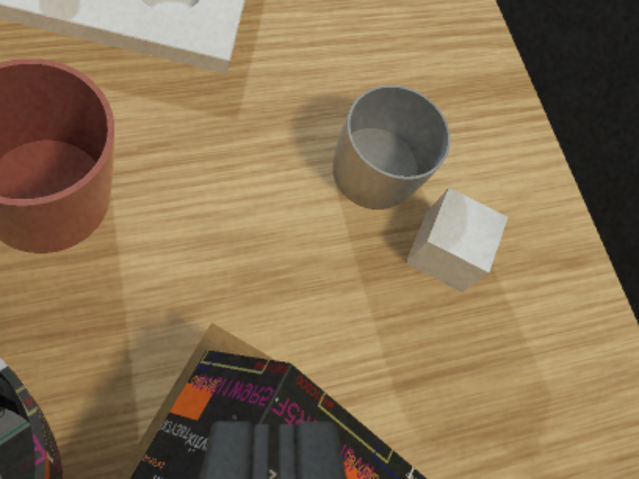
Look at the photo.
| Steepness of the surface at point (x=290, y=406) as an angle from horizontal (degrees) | 32 |
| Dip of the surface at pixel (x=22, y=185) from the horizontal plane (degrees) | 0 |
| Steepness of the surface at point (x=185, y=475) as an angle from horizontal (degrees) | 58 |
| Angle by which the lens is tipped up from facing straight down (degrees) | 24 |
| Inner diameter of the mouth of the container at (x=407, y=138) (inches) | 1.6 |
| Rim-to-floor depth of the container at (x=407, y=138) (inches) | 1.2 |
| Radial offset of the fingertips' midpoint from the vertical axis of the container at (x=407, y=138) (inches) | 6.3 |
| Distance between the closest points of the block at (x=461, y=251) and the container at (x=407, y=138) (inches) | 0.3 |
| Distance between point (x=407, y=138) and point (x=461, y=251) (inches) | 2.5 |
